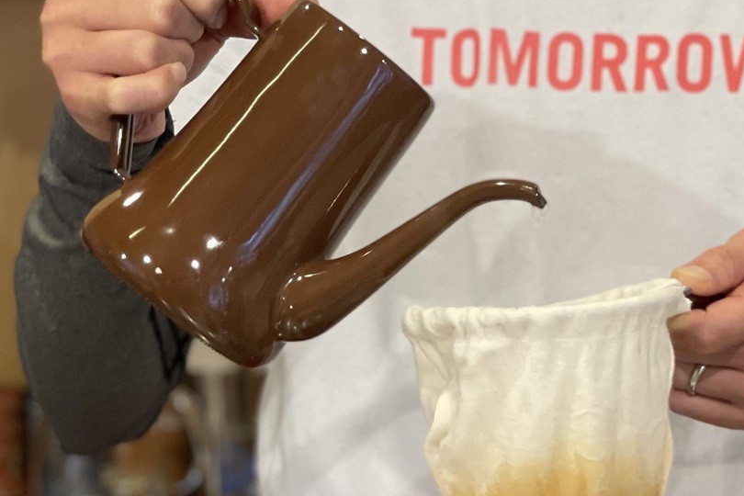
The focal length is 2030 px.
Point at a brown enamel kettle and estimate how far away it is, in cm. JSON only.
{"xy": [274, 187], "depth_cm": 86.0}
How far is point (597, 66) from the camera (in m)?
1.06
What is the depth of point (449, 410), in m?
0.84
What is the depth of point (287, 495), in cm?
107.1
